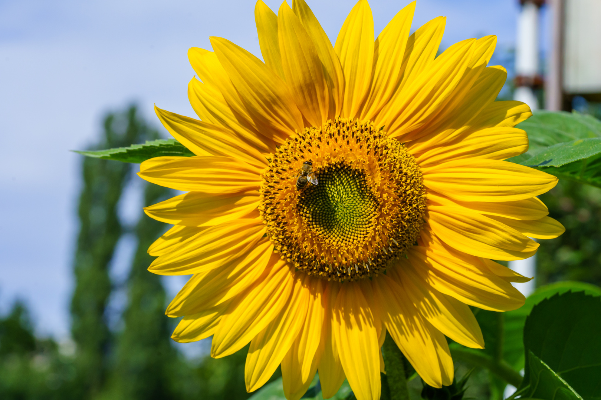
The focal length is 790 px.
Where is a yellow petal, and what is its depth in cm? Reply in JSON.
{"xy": [486, 180], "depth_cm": 35.6}
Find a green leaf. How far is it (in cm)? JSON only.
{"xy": [140, 151], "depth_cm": 38.4}
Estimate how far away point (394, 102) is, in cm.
37.8
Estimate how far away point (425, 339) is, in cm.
36.4
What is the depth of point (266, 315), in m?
0.381
